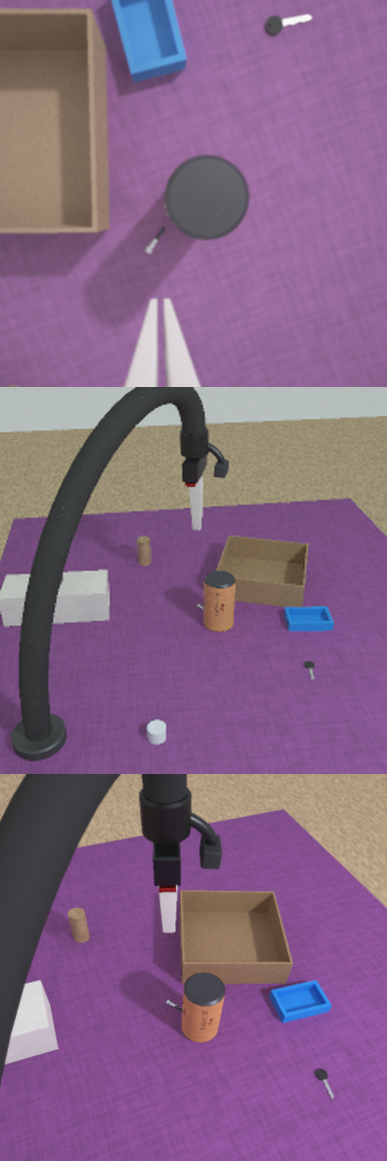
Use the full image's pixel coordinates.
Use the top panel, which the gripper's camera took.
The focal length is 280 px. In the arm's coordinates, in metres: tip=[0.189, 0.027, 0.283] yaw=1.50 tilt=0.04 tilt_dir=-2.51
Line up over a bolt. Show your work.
Bolt: pixel (155, 241)
Going straight down, the gripper lands at: (163, 249)
Gap right in the picture ≈ -0.009 m
Gap up in the picture ≈ 0.011 m
Picture right, in the arm's axes = (cos(yaw), sin(yaw)) = (cos(1.50), sin(1.50)) = (0.071, 0.997)
Picture up, in the arm's axes = (-sin(yaw), cos(yaw)) = (-0.997, 0.071)
Move = gap right × picture right + gap up × picture up = -0.009 × (0.071, 0.997) + 0.011 × (-0.997, 0.071) = (-0.012, -0.008) m
Target = tip + move = (0.189, 0.027) + (-0.012, -0.008) = (0.177, 0.019) m
Distance to move = √((-0.012)² + (-0.008)²) = 0.014 m
Lined up before the move (within 0.02 m)? 0.014 < 0.02, so yes
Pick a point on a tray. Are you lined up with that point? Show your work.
Tray: pixel (150, 37)
Going straight down, the gripper lands at: (163, 249)
Gap right in the picture ≈ -0.010 m
Gap up in the picture ≈ 0.244 m
Picture right, in the arm's axes = (cos(yaw), sin(yaw)) = (cos(1.50), sin(1.50)) = (0.071, 0.997)
Picture up, in the arm's axes = (-sin(yaw), cos(yaw)) = (-0.997, 0.071)
Move = gap right × picture right + gap up × picture up = -0.010 × (0.071, 0.997) + 0.244 × (-0.997, 0.071) = (-0.244, 0.007) m
Target = tip + move = (0.189, 0.027) + (-0.244, 0.007) = (-0.055, 0.034) m
Distance to move = √((-0.244)² + 0.007²) = 0.244 m
Lined up (within 0.02 m)? 0.244 ≥ 0.02, so no
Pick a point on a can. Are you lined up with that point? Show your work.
Can: pixel (206, 197)
Going straight down, the gripper lands at: (163, 249)
Gap right in the picture ≈ 0.034 m
Gap up in the picture ≈ 0.057 m
Picture right, in the arm's axes = (cos(yaw), sin(yaw)) = (cos(1.50), sin(1.50)) = (0.071, 0.997)
Picture up, in the arm's axes = (-sin(yaw), cos(yaw)) = (-0.997, 0.071)
Move = gap right × picture right + gap up × picture up = 0.034 × (0.071, 0.997) + 0.057 × (-0.997, 0.071) = (-0.054, 0.038) m
Target = tip + move = (0.189, 0.027) + (-0.054, 0.038) = (0.135, 0.065) m
Distance to move = √((-0.054)² + 0.038²) = 0.066 m
Lined up (within 0.02 m)? 0.066 ≥ 0.02, so no
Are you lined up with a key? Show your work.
Key: pixel (279, 23)
Going straight down, the gripper lands at: (163, 249)
Gap right in the picture ≈ 0.136 m
Gap up in the picture ≈ 0.259 m
Picture right, in the arm's axes = (cos(yaw), sin(yaw)) = (cos(1.50), sin(1.50)) = (0.071, 0.997)
Picture up, in the arm's axes = (-sin(yaw), cos(yaw)) = (-0.997, 0.071)
Move = gap right × picture right + gap up × picture up = 0.136 × (0.071, 0.997) + 0.259 × (-0.997, 0.071) = (-0.249, 0.154) m
Target = tip + move = (0.189, 0.027) + (-0.249, 0.154) = (-0.060, 0.181) m
Distance to move = √((-0.249)² + 0.154²) = 0.293 m
Lined up (within 0.02 m)? 0.293 ≥ 0.02, so no
